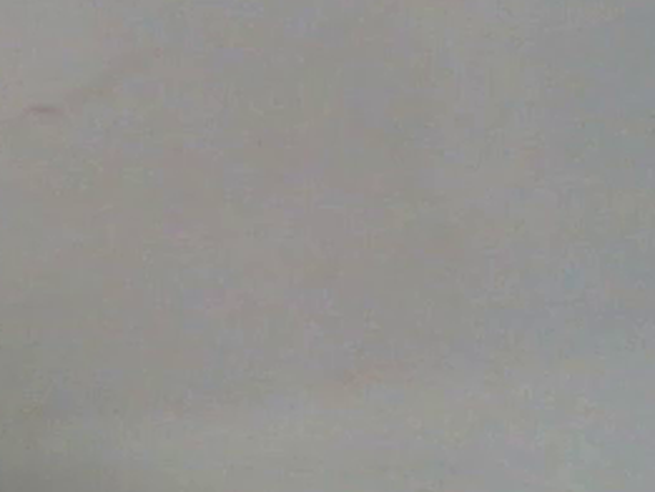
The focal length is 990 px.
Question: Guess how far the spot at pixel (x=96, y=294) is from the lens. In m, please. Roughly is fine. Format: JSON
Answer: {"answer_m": 0.35}

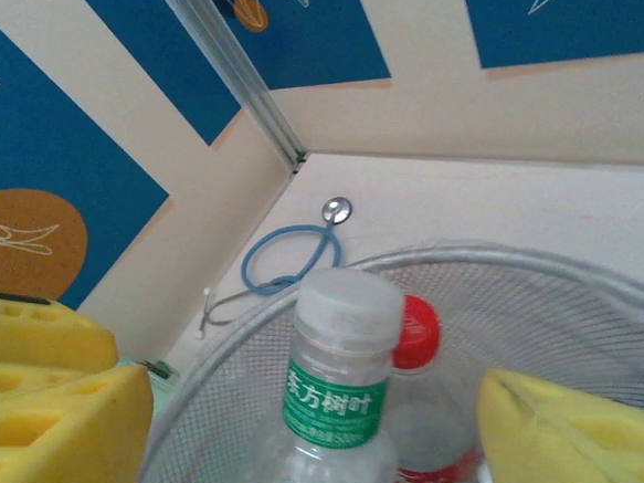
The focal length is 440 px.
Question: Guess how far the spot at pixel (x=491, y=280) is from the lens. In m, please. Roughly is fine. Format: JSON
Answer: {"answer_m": 0.18}

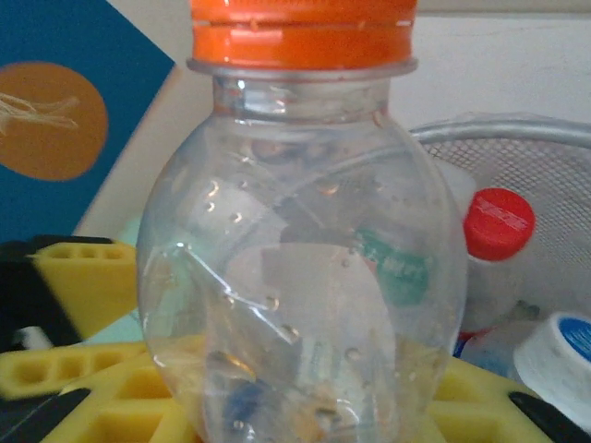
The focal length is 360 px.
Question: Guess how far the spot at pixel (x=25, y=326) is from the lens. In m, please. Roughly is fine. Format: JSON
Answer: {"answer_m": 0.18}

